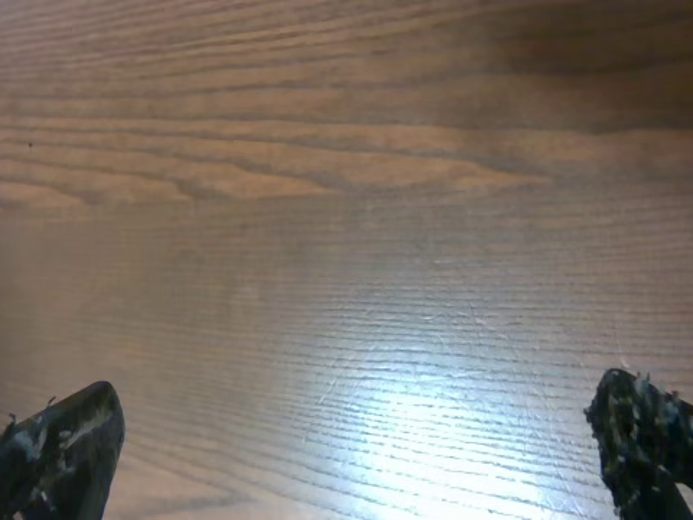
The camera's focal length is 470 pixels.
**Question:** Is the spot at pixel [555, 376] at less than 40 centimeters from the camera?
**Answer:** yep

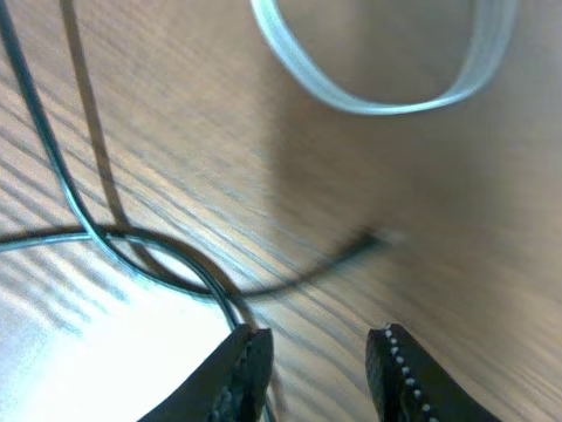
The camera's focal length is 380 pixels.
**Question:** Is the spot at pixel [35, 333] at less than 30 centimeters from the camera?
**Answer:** yep

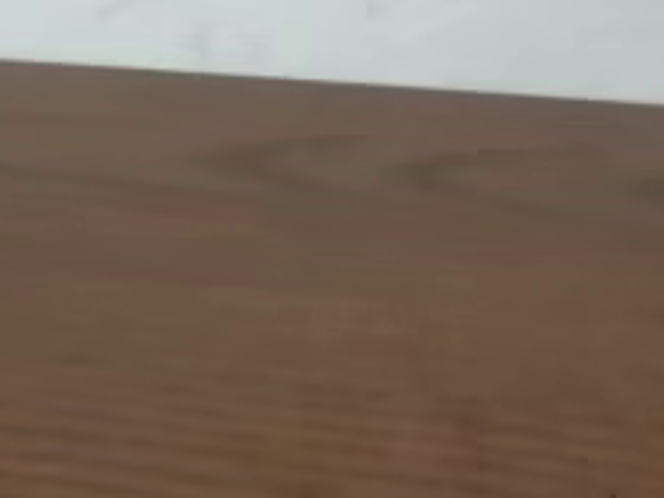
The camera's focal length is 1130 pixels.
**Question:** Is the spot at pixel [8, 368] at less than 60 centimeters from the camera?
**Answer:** yep

